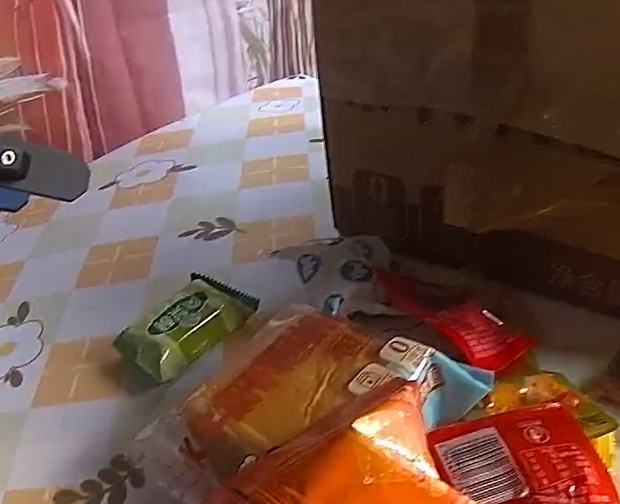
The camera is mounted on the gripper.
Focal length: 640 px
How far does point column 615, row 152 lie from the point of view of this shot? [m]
0.261 m
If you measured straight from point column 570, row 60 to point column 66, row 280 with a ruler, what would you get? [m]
0.337 m
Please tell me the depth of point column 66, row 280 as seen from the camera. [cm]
42.5 cm
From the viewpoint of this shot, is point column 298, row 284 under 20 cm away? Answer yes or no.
no
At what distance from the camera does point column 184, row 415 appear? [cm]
26.4 cm
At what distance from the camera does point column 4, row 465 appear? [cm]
28.6 cm
